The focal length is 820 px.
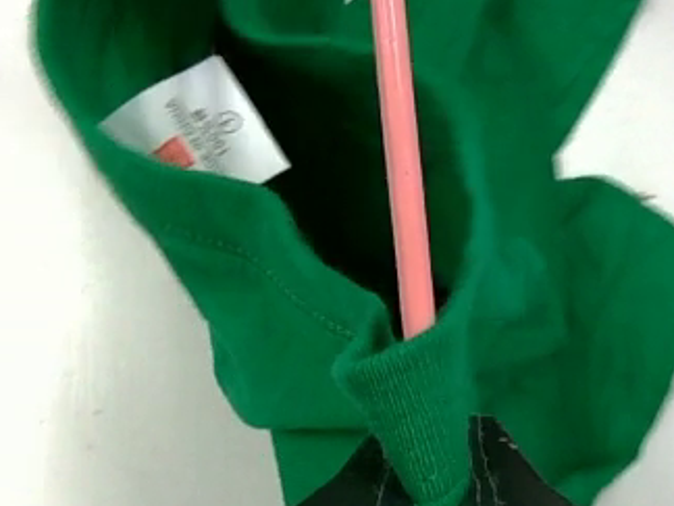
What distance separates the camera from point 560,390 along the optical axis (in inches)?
15.77

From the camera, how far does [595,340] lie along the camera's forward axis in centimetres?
40.7

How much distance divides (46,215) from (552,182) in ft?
0.869

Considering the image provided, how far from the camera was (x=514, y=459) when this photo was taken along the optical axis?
108 mm

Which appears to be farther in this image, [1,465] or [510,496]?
[1,465]

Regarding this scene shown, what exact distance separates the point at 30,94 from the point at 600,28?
314 millimetres

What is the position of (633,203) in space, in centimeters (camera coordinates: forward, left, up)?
(42.3, -15.7, 2.7)

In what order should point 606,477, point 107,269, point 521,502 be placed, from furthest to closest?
1. point 107,269
2. point 606,477
3. point 521,502

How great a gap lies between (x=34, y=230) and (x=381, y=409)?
14.81 inches

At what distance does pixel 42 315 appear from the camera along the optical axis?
1.420 feet

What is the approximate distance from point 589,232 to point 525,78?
9.4 centimetres

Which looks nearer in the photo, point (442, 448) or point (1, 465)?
point (442, 448)

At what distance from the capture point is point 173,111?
7.15 inches

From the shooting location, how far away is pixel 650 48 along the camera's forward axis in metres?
0.472

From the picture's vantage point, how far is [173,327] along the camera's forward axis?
1.412 ft

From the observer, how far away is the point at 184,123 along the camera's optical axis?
0.181 metres

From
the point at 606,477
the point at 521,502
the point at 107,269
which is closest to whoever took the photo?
the point at 521,502

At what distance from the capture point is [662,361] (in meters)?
0.398

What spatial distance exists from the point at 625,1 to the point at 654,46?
0.105 feet

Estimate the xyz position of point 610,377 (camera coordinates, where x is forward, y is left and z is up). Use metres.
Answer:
(0.401, -0.139, -0.063)

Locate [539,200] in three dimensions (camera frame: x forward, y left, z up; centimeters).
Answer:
(41.9, -10.5, 2.7)

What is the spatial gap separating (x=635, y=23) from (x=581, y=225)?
142 mm
